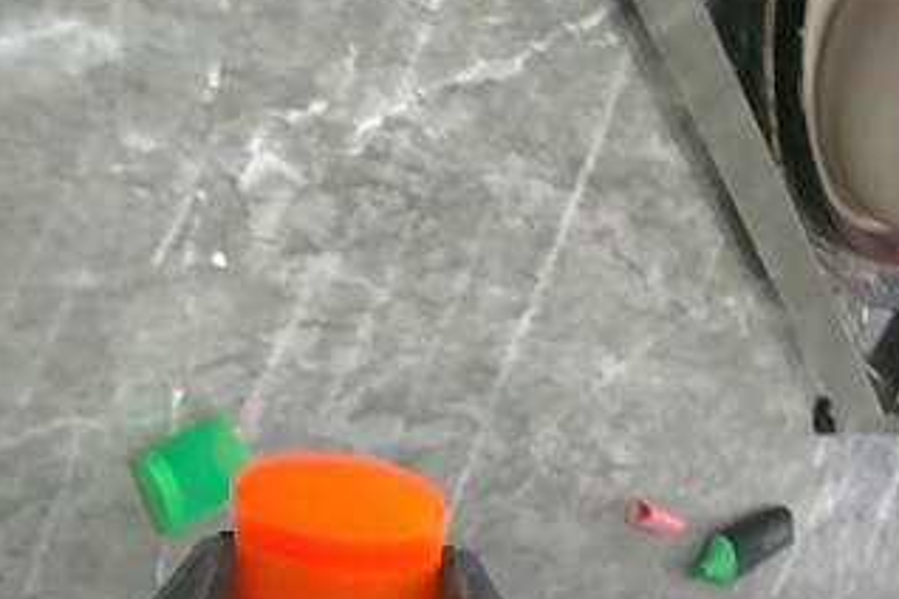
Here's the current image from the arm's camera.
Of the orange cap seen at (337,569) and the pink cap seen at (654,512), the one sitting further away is the pink cap.
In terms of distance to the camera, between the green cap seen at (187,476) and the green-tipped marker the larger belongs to the green-tipped marker.
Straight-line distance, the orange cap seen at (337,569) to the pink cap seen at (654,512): 40.7 centimeters.
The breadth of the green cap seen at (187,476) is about 3.6 centimeters.
